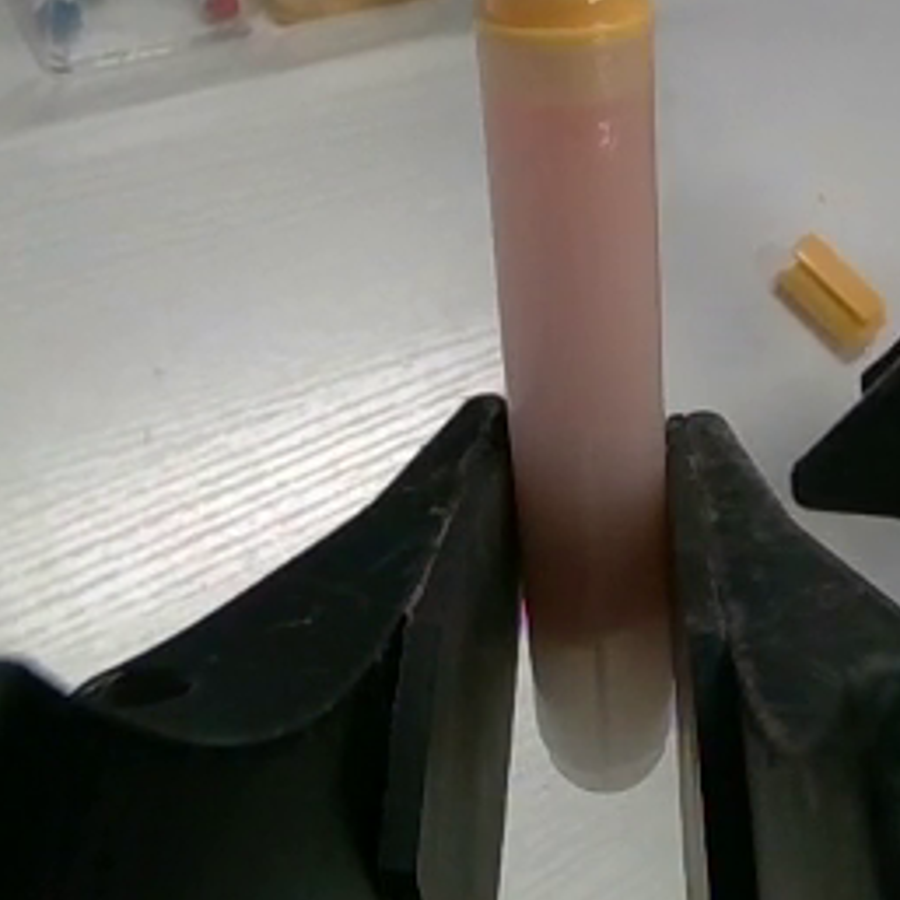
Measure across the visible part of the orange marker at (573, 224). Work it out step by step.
Actual span ≈ 1.3 cm
Edge pixels: (494, 228), (655, 220)
Span in pixels = √((655 - 494)² + (228 - 220)²) = 161 px
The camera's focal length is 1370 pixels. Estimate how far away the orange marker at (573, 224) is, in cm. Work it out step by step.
Distance from the camera = focal length · actual span / span in pixels = 1370 · 1.3 / 161 = 11.1 cm
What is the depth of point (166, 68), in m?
0.46
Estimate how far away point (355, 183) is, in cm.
47.1
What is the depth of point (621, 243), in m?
0.11
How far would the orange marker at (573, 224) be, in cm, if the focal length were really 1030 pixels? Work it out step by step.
Distance from the camera = focal length · actual span / span in pixels = 1030 · 1.3 / 161 = 8.3 cm
